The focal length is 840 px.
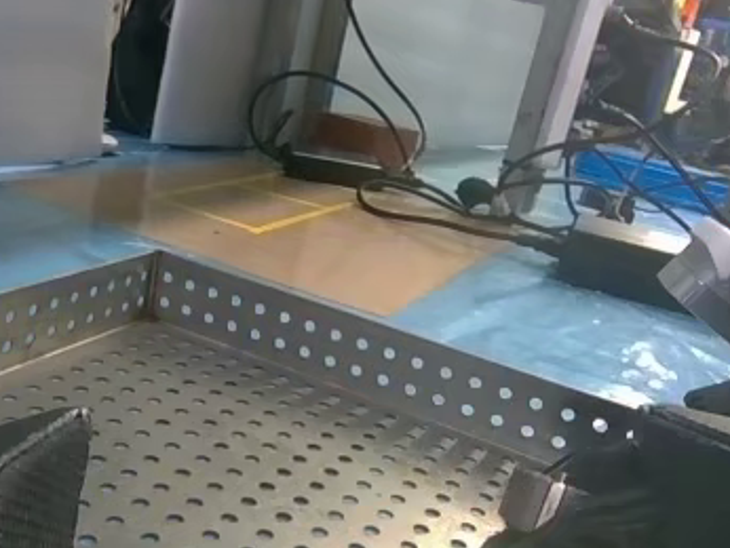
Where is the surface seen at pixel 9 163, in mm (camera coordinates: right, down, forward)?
(-301, -94, 686)

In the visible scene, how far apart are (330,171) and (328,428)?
24.01 inches

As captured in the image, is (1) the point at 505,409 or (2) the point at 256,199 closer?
(1) the point at 505,409

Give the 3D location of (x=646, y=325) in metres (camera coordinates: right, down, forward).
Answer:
(0.208, 0.041, 0.640)

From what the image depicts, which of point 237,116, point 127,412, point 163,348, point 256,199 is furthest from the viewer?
point 237,116

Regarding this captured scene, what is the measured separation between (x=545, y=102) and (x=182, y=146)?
1.315ft

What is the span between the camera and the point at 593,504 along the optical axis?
28.8 cm

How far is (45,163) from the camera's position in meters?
0.73

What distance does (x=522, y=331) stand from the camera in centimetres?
56.4

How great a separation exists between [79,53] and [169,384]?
47.4cm

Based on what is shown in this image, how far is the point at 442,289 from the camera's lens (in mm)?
624

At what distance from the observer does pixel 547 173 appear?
37.95 inches

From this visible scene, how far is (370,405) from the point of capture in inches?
15.77

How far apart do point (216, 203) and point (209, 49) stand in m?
0.26

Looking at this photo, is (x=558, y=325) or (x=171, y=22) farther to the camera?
(x=171, y=22)

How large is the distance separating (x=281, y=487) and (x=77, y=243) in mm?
301

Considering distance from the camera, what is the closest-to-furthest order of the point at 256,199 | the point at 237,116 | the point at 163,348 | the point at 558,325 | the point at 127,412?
the point at 127,412, the point at 163,348, the point at 558,325, the point at 256,199, the point at 237,116

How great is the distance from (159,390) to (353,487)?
97mm

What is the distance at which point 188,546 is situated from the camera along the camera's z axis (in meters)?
0.26

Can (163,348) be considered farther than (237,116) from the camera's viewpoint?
No

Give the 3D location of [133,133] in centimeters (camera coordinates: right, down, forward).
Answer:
(-26.8, -16.1, 95.9)

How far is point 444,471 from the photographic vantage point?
1.170 feet

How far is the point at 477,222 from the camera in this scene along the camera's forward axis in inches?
35.98
